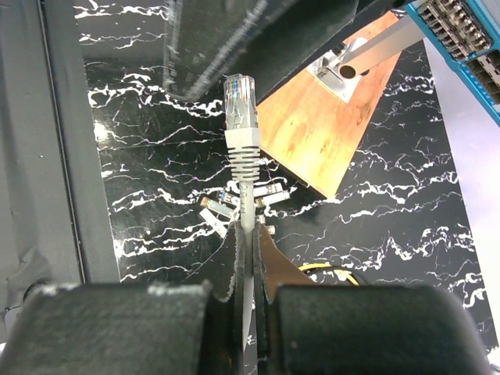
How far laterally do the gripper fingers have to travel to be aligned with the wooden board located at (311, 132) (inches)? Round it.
Just about 4 inches right.

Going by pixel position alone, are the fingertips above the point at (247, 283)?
Yes.

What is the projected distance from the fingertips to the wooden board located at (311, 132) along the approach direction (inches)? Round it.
Roughly 13 inches.

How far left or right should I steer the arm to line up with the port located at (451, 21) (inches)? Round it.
Roughly 6 inches right for the port located at (451, 21).

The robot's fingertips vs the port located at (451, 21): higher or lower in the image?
In the image, the robot's fingertips appear lower than the port located at (451, 21).

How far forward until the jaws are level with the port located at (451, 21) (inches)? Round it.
7 inches or so.

